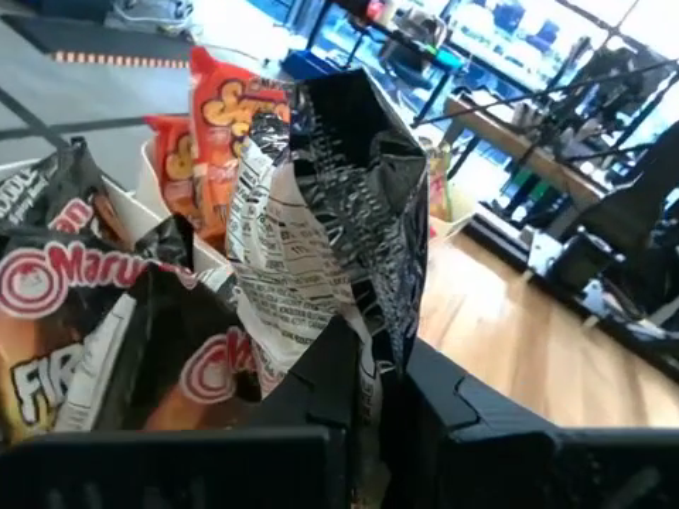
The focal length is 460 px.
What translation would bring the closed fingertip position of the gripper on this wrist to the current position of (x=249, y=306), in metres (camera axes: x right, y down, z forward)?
(-0.030, -0.006, 0.011)

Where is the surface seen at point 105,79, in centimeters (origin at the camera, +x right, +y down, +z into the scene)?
(-128.8, -96.0, 245.6)

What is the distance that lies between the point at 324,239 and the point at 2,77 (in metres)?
2.564

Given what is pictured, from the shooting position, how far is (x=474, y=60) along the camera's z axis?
154.91 inches

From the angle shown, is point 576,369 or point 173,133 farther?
point 576,369

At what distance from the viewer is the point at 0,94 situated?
1883mm

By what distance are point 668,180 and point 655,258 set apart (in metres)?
1.822

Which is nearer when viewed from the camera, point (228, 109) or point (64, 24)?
point (228, 109)

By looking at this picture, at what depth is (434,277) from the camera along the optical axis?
54.9cm

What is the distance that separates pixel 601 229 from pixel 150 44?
3395 millimetres

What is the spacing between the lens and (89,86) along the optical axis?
7.598 ft

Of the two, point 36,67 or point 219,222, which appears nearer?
point 219,222

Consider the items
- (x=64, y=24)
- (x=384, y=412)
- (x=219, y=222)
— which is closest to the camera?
(x=384, y=412)

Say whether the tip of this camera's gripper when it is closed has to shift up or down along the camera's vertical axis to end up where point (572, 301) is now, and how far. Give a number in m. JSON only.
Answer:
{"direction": "down", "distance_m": 0.048}

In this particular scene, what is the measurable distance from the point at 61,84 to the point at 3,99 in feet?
1.252

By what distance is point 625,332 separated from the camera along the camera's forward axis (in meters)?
0.658

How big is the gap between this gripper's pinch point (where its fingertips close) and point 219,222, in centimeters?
20.3

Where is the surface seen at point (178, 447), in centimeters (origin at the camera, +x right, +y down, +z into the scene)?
(-1.2, 1.5, 3.4)

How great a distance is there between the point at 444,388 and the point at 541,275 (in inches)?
25.98

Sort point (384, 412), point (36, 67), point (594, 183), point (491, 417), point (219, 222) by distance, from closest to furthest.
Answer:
1. point (491, 417)
2. point (384, 412)
3. point (219, 222)
4. point (594, 183)
5. point (36, 67)

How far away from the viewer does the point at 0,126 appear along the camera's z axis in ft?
5.620

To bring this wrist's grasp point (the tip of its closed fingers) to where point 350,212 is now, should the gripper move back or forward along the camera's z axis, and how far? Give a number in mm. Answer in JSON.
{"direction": "back", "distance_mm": 26}

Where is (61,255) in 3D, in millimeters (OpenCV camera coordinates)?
(-100, 0, 160)

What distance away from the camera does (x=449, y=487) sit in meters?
0.057

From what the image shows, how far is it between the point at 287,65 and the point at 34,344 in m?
4.266

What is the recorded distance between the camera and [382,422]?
82mm

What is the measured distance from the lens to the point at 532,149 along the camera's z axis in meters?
1.855
